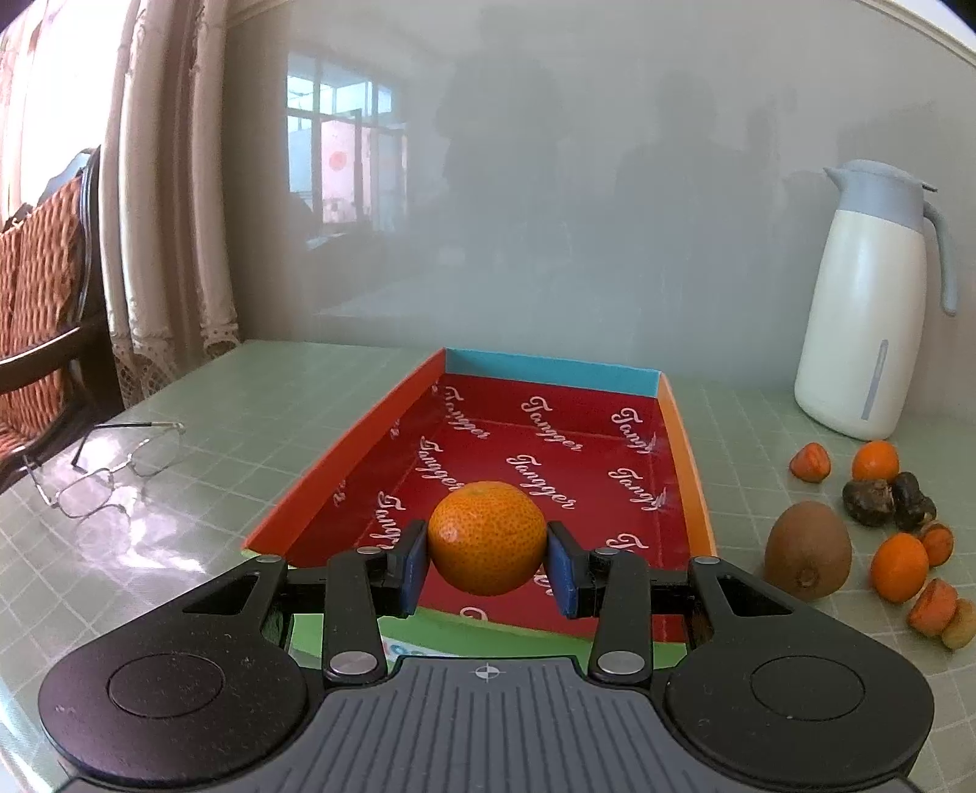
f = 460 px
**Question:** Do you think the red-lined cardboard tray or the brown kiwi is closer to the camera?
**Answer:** the brown kiwi

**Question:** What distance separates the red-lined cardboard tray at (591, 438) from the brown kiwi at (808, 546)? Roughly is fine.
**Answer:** 185mm

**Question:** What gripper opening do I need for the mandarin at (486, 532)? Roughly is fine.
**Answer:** 33mm

